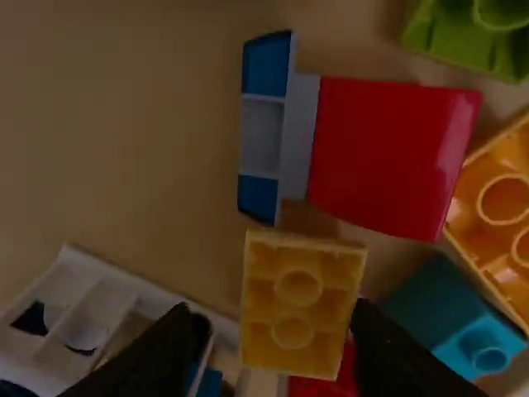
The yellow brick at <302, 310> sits 9 cm from the camera.
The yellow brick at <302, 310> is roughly 3 cm across.
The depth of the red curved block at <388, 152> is 7 cm.
